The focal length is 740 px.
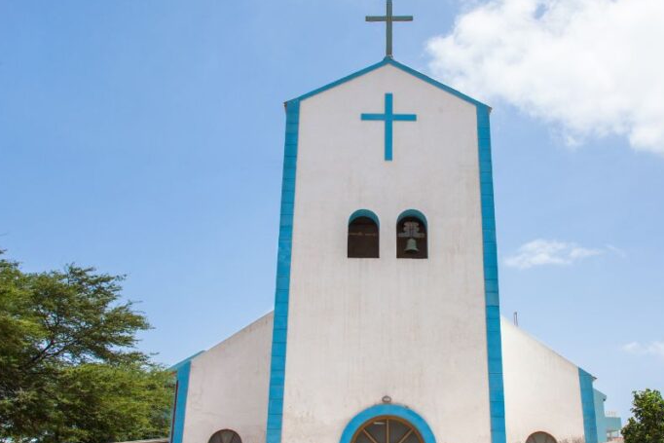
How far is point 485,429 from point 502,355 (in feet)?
7.66

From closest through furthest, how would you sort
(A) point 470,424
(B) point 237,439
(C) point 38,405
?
(A) point 470,424, (B) point 237,439, (C) point 38,405

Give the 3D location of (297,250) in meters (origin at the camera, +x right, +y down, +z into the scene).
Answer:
(-0.62, 0.53, 13.69)

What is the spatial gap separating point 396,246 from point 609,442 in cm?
2729

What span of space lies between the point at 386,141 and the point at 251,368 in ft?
17.7

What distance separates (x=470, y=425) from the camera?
1251cm

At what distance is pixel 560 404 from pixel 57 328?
60.7ft

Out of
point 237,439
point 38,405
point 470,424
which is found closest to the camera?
point 470,424

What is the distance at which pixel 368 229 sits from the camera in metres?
14.1

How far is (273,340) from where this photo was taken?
42.9 ft

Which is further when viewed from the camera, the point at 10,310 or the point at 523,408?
the point at 10,310

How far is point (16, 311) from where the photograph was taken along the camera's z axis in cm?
2506

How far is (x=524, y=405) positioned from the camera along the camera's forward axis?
14407 millimetres

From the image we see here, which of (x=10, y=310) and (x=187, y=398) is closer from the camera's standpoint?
(x=187, y=398)

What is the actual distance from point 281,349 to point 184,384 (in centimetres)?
328

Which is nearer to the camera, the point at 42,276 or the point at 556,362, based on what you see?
the point at 556,362

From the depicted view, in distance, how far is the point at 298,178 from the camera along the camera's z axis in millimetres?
14255

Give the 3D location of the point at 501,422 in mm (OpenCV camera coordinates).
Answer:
(2885, 3398, 12450)

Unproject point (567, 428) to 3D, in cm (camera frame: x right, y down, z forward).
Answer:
(456, 402, 1414)

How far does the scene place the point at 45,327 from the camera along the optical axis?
26.1 m

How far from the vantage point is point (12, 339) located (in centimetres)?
2418

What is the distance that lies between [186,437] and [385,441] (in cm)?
435

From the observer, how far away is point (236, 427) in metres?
14.8
